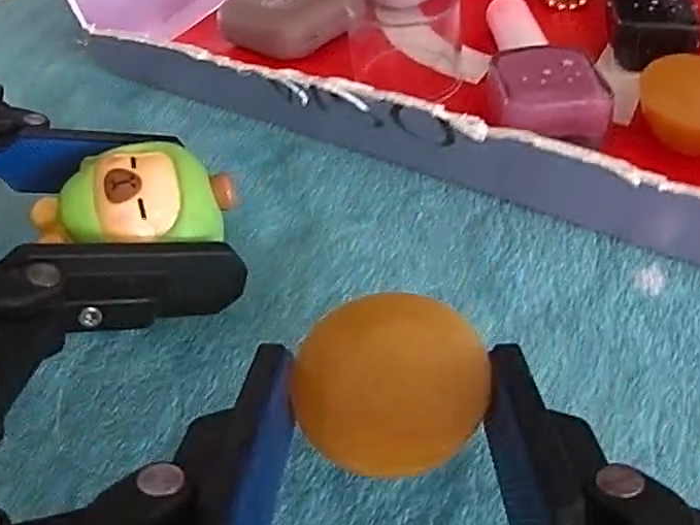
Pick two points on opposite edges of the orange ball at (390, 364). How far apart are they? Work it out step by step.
True size ≈ 3.3 cm
Edge pixels: (390, 293), (390, 477)
Apparent size = 477 − 293 = 184 px
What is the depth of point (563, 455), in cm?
8.3
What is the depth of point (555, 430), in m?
0.089
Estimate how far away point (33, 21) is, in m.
0.319
